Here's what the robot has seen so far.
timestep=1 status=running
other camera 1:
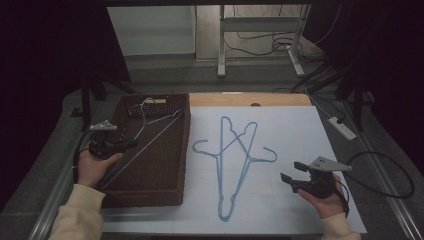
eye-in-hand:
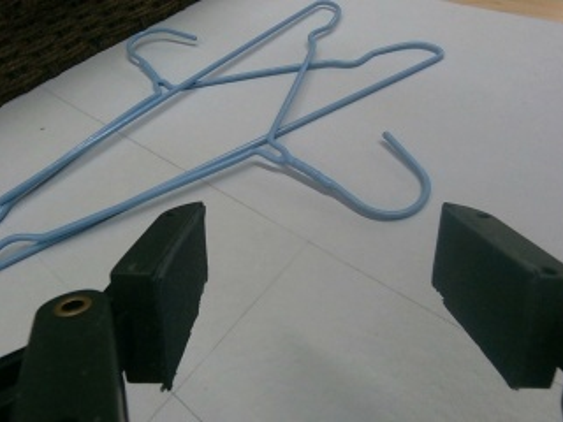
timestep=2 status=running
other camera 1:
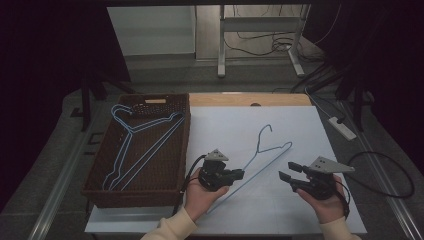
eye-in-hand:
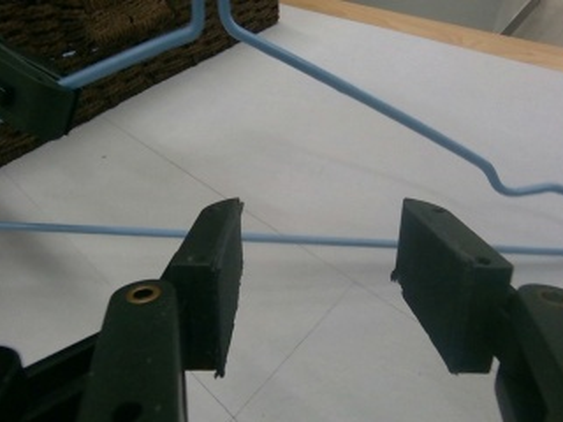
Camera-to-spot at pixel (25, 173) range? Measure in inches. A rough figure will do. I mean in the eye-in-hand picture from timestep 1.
The depth of the spot at pixel (25, 173) is 10 inches.

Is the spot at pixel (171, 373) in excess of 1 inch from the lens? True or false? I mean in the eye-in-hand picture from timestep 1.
true

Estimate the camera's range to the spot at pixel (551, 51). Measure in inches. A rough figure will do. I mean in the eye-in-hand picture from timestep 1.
Relative to the camera, the spot at pixel (551, 51) sits at a depth of 11 inches.

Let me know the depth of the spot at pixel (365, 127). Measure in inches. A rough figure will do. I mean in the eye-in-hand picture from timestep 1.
The picture puts the spot at pixel (365, 127) at a depth of 10 inches.

